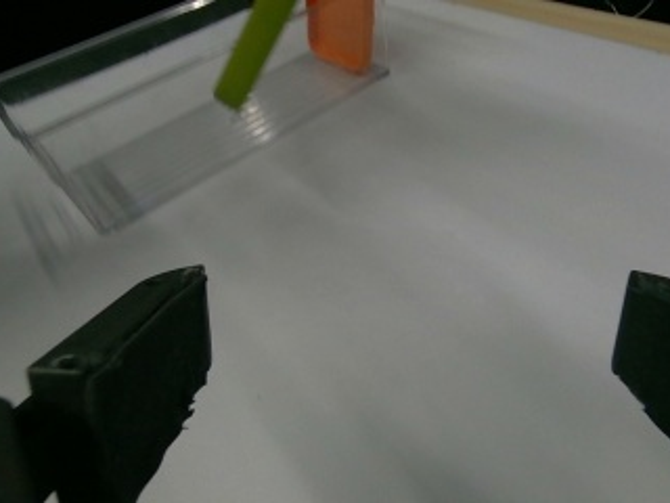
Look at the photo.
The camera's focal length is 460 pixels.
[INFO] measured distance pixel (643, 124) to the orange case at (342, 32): 9.1in.
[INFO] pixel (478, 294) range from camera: 8.3in.
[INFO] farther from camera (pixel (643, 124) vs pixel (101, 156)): Pixel (101, 156).
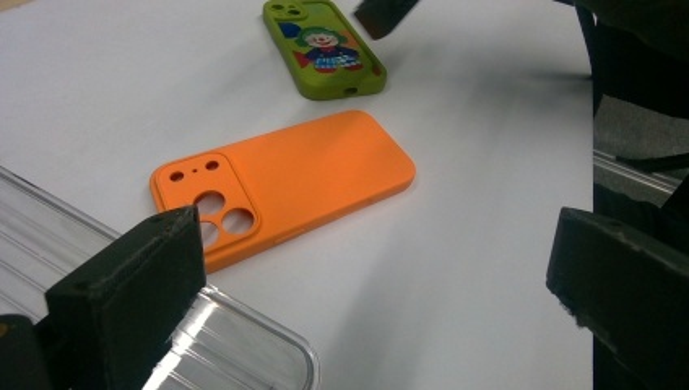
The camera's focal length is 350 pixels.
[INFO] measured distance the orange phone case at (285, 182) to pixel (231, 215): 1.4in.
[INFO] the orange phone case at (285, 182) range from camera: 8.3in.
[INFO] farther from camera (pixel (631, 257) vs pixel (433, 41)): Pixel (433, 41).
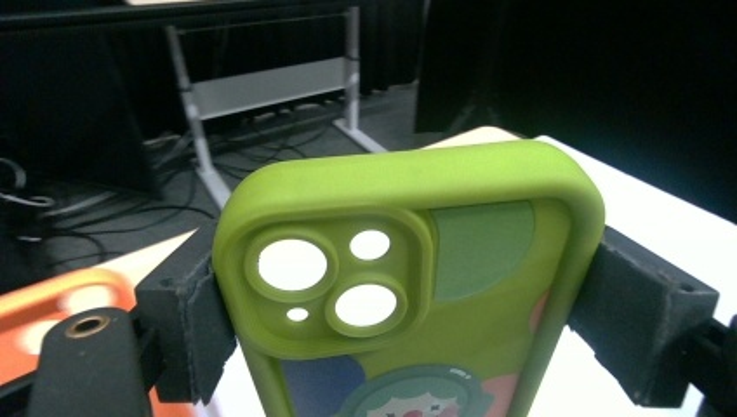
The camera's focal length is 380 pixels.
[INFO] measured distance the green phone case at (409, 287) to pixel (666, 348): 1.8in.
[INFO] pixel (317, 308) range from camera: 3.0in.
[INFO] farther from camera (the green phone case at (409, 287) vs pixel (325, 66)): Pixel (325, 66).
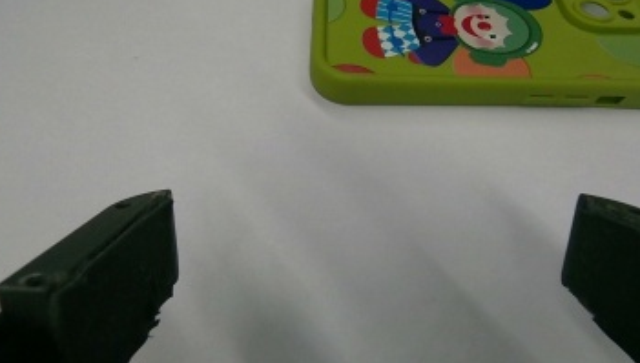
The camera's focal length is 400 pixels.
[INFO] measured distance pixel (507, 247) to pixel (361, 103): 2.9in.
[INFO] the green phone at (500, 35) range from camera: 6.4in.
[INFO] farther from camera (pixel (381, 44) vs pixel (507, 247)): Pixel (381, 44).
